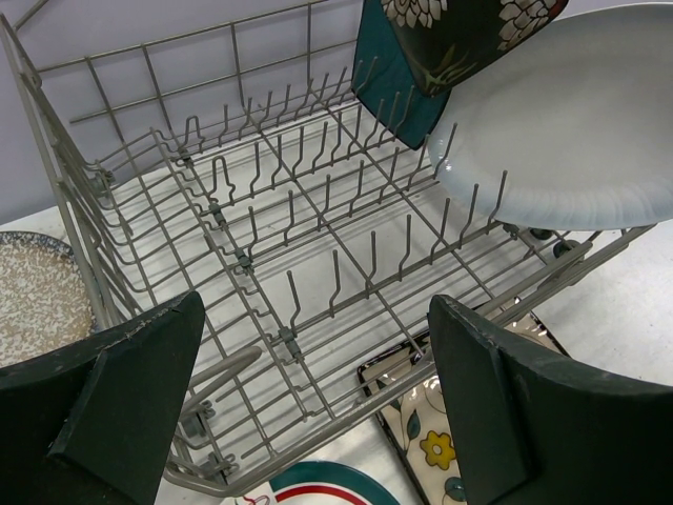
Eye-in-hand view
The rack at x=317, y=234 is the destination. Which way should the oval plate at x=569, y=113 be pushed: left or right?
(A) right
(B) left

B

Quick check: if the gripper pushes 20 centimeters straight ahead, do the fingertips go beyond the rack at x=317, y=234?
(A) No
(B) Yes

A

